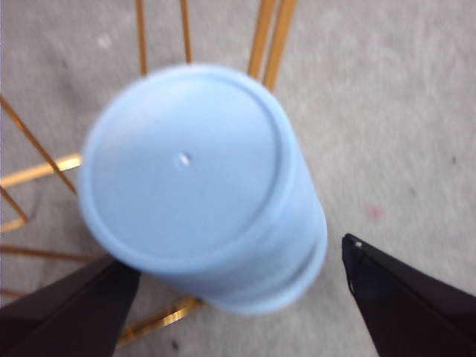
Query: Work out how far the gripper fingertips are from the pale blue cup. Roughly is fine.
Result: That's about 2 inches.
